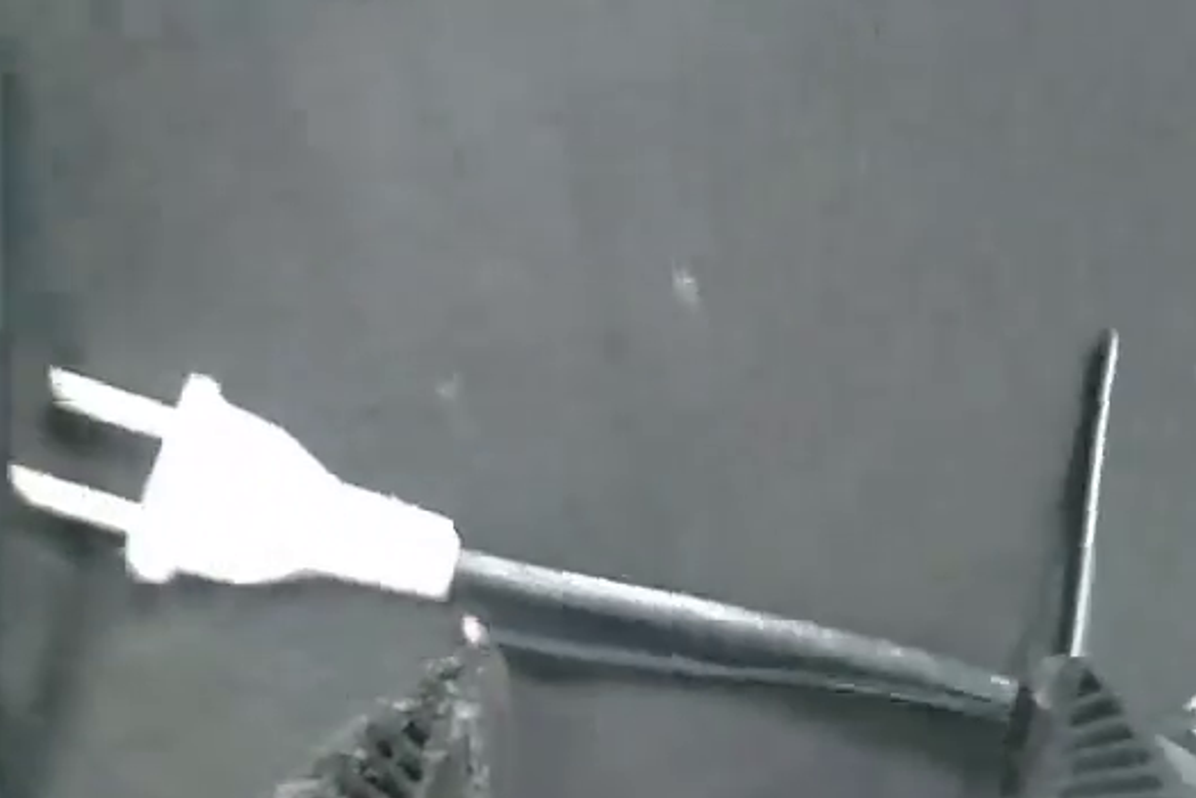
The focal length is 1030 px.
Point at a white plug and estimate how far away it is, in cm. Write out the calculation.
Location: (238, 507)
Edge pixels: (231, 582), (241, 411)
Span in the image = √((241 - 231)² + (582 - 411)²) = 171 px
Physical span ≈ 2.3 cm
Distance = focal length × physical span / span in the image = 1030 × 2.3 / 171 = 13.9 cm
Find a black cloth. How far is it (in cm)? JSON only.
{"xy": [718, 297], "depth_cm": 16.2}
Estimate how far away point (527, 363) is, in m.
0.152
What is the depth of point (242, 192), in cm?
14.0
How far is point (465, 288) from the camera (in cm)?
15.0
